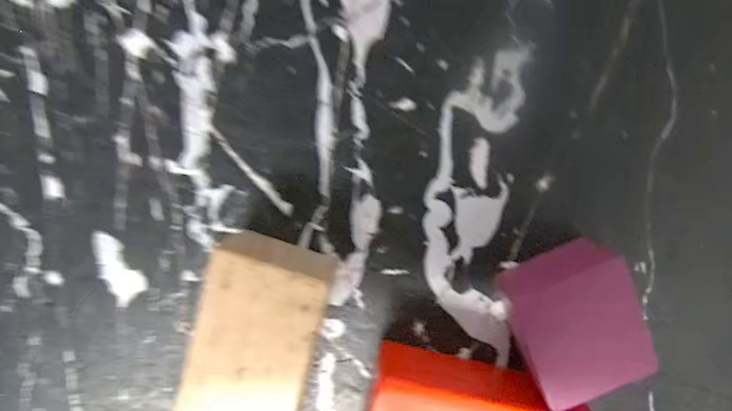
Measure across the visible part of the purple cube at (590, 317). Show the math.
Physical span ~ 3.0 cm
Edges: (518, 347), (639, 297)
Span in pixels = sqrt((639 - 518)**2 + (347 - 297)**2) = 131 px
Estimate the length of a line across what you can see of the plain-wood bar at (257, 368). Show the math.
Physical span ~ 2.9 cm
Edges: (187, 347), (306, 383)
Span in pixels = sqrt((306 - 187)**2 + (383 - 347)**2) = 124 px
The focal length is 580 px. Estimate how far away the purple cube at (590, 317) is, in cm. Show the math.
Depth = focal length * physical span / span in pixels = 580 * 3.0 / 131 = 13.3 cm
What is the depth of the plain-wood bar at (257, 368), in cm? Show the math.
Depth = focal length * physical span / span in pixels = 580 * 2.9 / 124 = 13.6 cm
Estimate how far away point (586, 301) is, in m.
0.137
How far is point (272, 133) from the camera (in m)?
0.156
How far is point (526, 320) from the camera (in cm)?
13.7
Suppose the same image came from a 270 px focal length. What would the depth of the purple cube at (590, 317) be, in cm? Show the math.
Depth = focal length * physical span / span in pixels = 270 * 3.0 / 131 = 6.2 cm
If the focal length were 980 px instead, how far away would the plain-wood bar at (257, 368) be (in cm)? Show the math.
Depth = focal length * physical span / span in pixels = 980 * 2.9 / 124 = 22.9 cm
